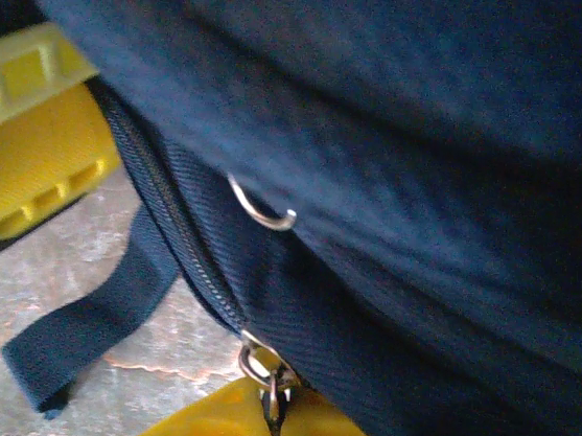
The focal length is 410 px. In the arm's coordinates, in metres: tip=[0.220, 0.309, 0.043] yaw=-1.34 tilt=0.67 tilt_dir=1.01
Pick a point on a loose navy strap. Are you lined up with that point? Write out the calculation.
Loose navy strap: pixel (86, 328)
Where the gripper would land if lowered straight down: (330, 370)
Error right in the image ~ -0.088 m
Error up in the image ~ 0.005 m
Image right, in the arm's axes = (cos(yaw), sin(yaw)) = (cos(-1.34), sin(-1.34)) = (0.229, -0.973)
Image up, in the arm's axes = (-sin(yaw), cos(yaw)) = (0.973, 0.229)
Move = error right * image right + error up * image up = -0.088 * (0.229, -0.973) + 0.005 * (0.973, 0.229) = (-0.015, 0.087) m
Goal = tip + move = (0.220, 0.309) + (-0.015, 0.087) = (0.205, 0.396) m
Distance to move = sqrt((-0.015)**2 + 0.087**2) = 0.088 m
Lined up (within 0.02 m)? 0.088 >= 0.02, so no
